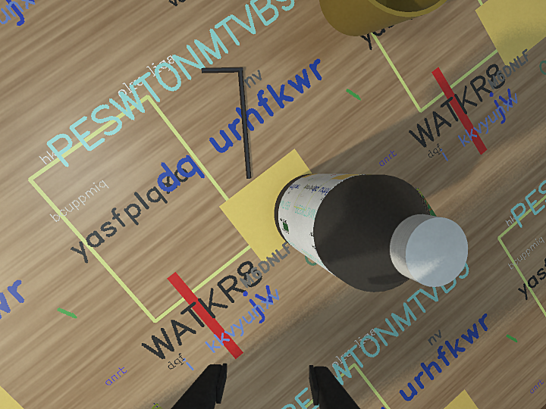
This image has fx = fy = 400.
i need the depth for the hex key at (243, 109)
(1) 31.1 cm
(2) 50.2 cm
1
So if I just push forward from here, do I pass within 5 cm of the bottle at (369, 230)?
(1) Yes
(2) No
2
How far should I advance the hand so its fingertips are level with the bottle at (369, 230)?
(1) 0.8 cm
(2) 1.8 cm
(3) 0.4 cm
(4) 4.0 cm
4
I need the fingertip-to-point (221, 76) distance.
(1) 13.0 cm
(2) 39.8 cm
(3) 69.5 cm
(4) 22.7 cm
4
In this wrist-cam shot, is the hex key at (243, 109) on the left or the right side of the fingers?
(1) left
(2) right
1
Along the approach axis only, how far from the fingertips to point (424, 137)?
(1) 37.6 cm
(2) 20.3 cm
2
